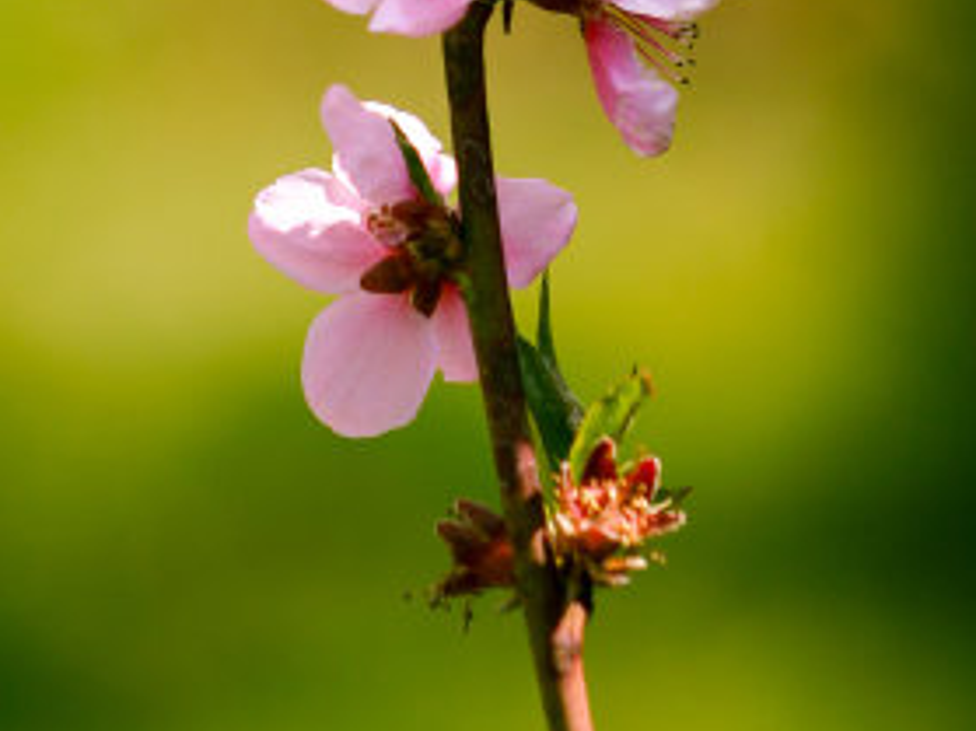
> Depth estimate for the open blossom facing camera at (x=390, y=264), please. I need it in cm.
35.8 cm.
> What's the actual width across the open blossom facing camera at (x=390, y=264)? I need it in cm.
roughly 3.2 cm
